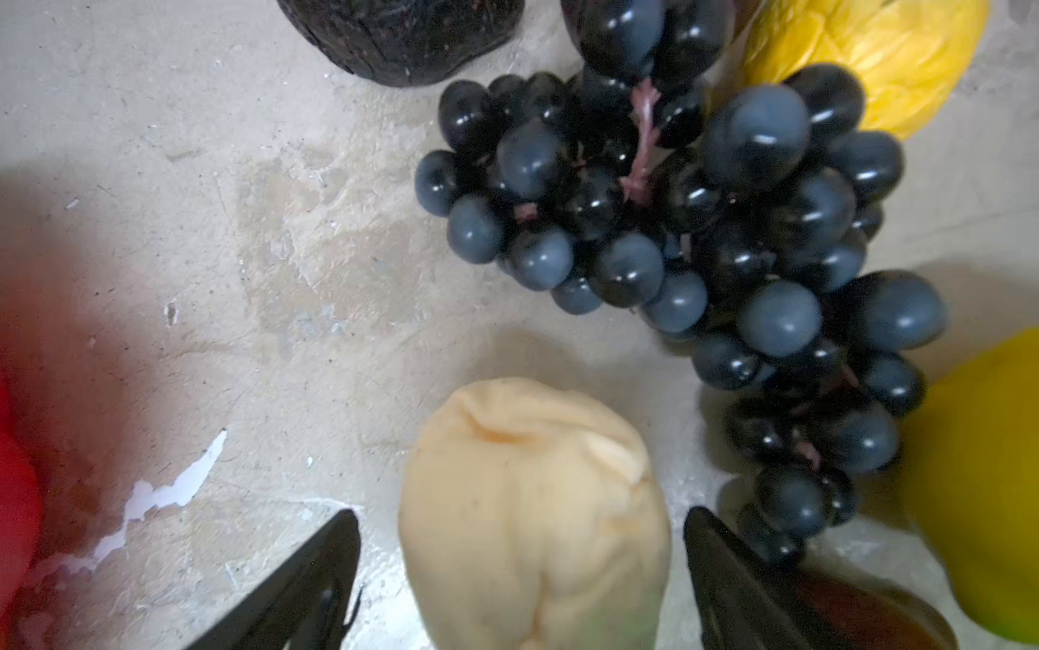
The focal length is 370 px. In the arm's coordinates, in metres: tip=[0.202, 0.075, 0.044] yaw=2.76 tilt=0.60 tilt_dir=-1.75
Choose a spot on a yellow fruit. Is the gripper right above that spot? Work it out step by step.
Yellow fruit: pixel (907, 44)
Where the gripper would land: (514, 532)
Error right in the image ≈ 0.096 m
Error up in the image ≈ 0.111 m
Image right, in the arm's axes = (cos(yaw), sin(yaw)) = (cos(2.76), sin(2.76)) = (-0.928, 0.372)
Image up, in the arm's axes = (-sin(yaw), cos(yaw)) = (-0.372, -0.928)
Move = error right × image right + error up × image up = 0.096 × (-0.928, 0.372) + 0.111 × (-0.372, -0.928) = (-0.130, -0.067) m
New position = tip + move = (0.202, 0.075) + (-0.130, -0.067) = (0.072, 0.008) m
Distance to move = √((-0.130)² + (-0.067)²) = 0.146 m
Lined up (within 0.02 m)? 0.146 ≥ 0.02, so no
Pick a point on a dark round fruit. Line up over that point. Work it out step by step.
Dark round fruit: pixel (755, 138)
Where the gripper would land: (514, 532)
Error right in the image ≈ 0.049 m
Error up in the image ≈ 0.078 m
Image right, in the arm's axes = (cos(yaw), sin(yaw)) = (cos(2.76), sin(2.76)) = (-0.928, 0.372)
Image up, in the arm's axes = (-sin(yaw), cos(yaw)) = (-0.372, -0.928)
Move = error right × image right + error up × image up = 0.049 × (-0.928, 0.372) + 0.078 × (-0.372, -0.928) = (-0.074, -0.054) m
New position = tip + move = (0.202, 0.075) + (-0.074, -0.054) = (0.128, 0.021) m
Distance to move = √((-0.074)² + (-0.054)²) = 0.092 m
Lined up already (within 0.02 m)? 0.092 ≥ 0.02, so no
